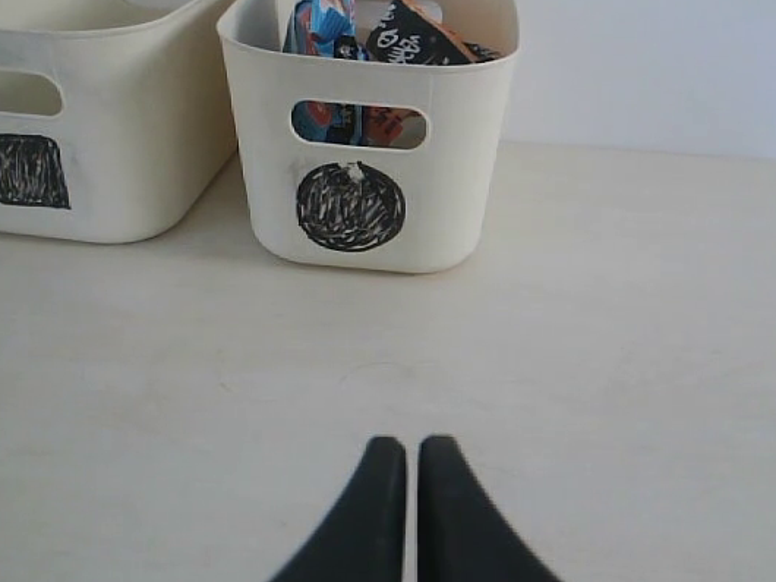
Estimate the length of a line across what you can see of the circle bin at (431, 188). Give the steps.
Physical span ~ 15.5 cm
Edges: (237, 122), (501, 122)
Apparent span = 501 - 237 = 264 px
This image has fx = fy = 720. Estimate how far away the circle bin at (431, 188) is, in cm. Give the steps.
Depth = focal length * physical span / apparent span = 720 * 15.5 / 264 = 42.3 cm
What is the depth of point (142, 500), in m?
0.322
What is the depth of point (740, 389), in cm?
40.5
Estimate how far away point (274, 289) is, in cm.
45.6
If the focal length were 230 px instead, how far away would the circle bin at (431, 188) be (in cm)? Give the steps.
Depth = focal length * physical span / apparent span = 230 * 15.5 / 264 = 13.5 cm
